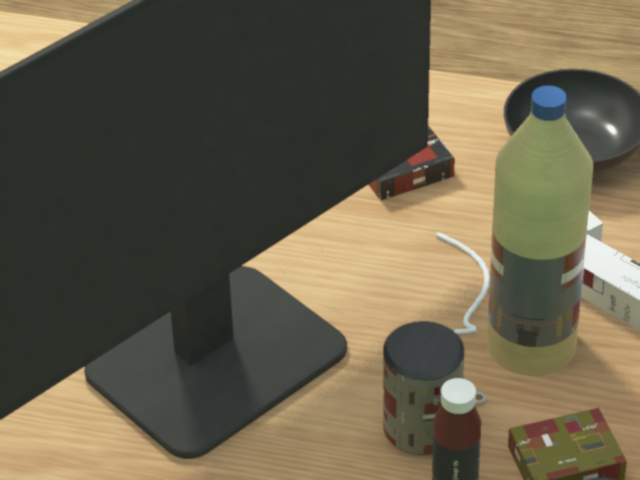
As the crow flies, the surface at <120, 397> to the bottle near <456, 433> is 35 centimeters.
Straight-line distance, the box near <567, 448> to the monitor near <189, 195>: 42 centimeters.
In the real scene, the surface at <167, 77> and the surface at <289, 383> are separated by 38 centimeters, point to point.
From the lens, the monitor near <189, 195> is about 183 centimeters away.
Along the optical axis, the surface at <120, 397> lies beyond the surface at <158, 4> by 28 centimeters.
In camera coordinates, the box near <567, 448> has a depth of 188 centimeters.
Measured from the camera, the bottle near <456, 433> is 180 centimeters away.
